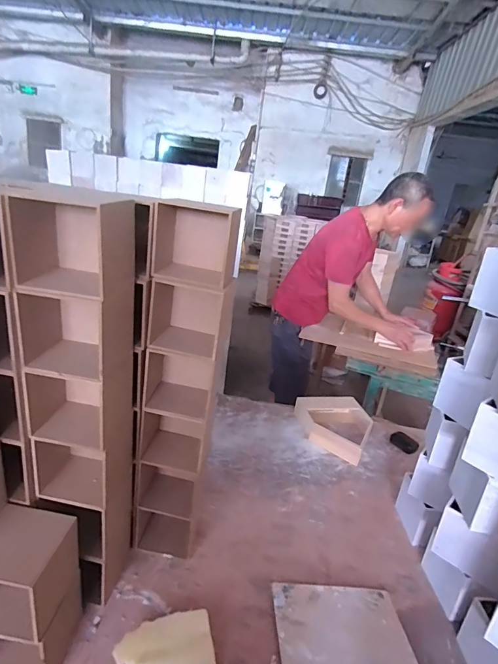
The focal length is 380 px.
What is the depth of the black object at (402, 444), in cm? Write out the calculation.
Endpoints: (391, 433), (416, 451)
Actual span ≈ 9.4 cm
Span in pixels = √((416 - 391)² + (451 - 433)²) = 31 px
Depth = focal length · actual span / span in pixels = 380 · 9.4 / 31 = 115.2 cm
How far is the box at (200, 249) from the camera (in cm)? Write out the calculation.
Endpoints: (152, 243), (237, 243)
Actual span ≈ 13.4 cm
Span in pixels = 237 - 152 = 85 px
Depth = focal length · actual span / span in pixels = 380 · 13.4 / 85 = 59.9 cm
